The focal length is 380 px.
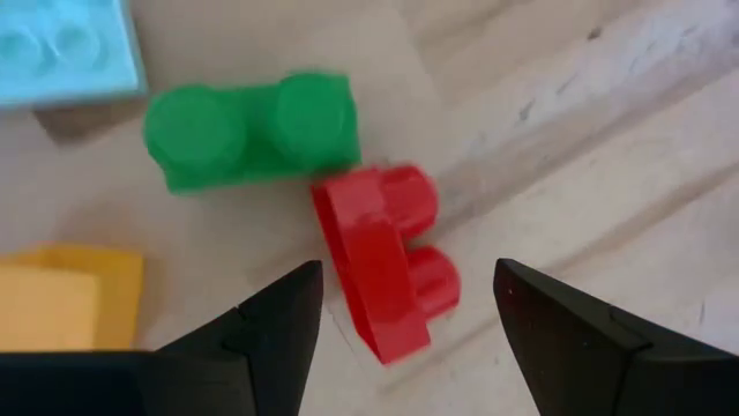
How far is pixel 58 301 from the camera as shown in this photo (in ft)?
0.33

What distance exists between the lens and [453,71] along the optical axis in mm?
151

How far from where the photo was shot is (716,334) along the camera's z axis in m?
0.19

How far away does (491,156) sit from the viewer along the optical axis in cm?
15.7

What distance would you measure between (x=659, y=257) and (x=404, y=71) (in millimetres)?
152

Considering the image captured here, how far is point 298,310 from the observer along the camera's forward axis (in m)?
0.08

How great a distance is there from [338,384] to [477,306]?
0.219 ft

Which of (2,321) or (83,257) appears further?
(83,257)

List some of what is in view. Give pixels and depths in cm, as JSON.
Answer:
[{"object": "green two-stud brick", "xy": [248, 130], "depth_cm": 10.7}, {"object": "red brick", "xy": [387, 272], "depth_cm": 11.8}, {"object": "pale blue brick", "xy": [64, 47], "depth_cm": 11.2}]

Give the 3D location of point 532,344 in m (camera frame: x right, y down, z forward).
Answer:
(0.037, 0.030, 0.084)

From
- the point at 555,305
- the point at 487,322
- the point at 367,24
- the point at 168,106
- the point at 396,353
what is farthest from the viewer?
the point at 487,322

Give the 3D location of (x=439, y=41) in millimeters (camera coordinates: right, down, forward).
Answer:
(27, -68, 149)

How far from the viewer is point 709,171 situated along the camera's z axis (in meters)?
0.18

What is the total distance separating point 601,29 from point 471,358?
0.511 feet

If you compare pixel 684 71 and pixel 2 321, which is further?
pixel 684 71

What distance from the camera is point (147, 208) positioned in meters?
0.13

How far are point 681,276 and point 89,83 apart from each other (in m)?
0.26

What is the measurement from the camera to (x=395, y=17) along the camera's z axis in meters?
0.14
